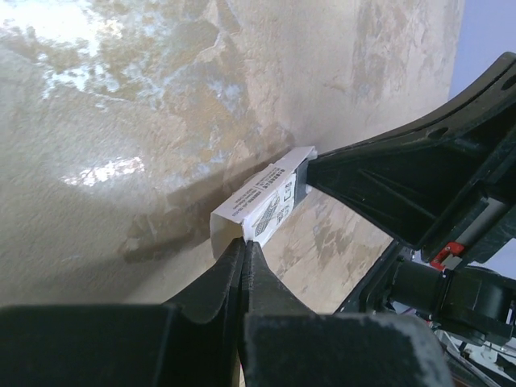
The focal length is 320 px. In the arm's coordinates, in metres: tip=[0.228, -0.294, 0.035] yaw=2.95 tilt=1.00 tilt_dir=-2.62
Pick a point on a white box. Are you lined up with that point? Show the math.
White box: pixel (260, 205)
Where the gripper would land, going straight down: (208, 234)
Gap right in the picture ≈ 0.006 m
Gap up in the picture ≈ 0.020 m
Picture right, in the arm's axes = (cos(yaw), sin(yaw)) = (cos(2.95), sin(2.95)) = (-0.982, 0.190)
Picture up, in the arm's axes = (-sin(yaw), cos(yaw)) = (-0.190, -0.982)
Move = gap right × picture right + gap up × picture up = 0.006 × (-0.982, 0.190) + 0.020 × (-0.190, -0.982) = (-0.010, -0.019) m
Target = tip + move = (0.228, -0.294) + (-0.010, -0.019) = (0.218, -0.313) m
Distance to move = √((-0.010)² + (-0.019)²) = 0.021 m
Lined up (within 0.02 m)? 0.021 ≥ 0.02, so no
